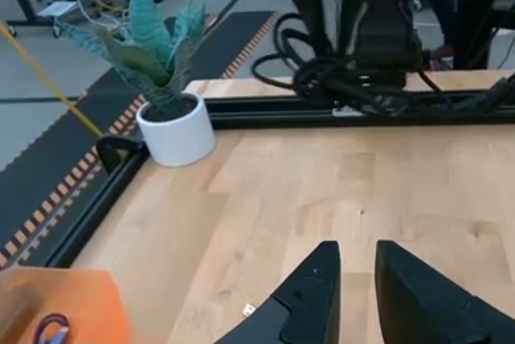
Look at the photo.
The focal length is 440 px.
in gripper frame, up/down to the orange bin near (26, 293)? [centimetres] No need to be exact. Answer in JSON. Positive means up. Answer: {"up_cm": -19}
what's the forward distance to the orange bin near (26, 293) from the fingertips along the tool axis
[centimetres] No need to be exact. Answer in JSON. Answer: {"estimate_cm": 27}
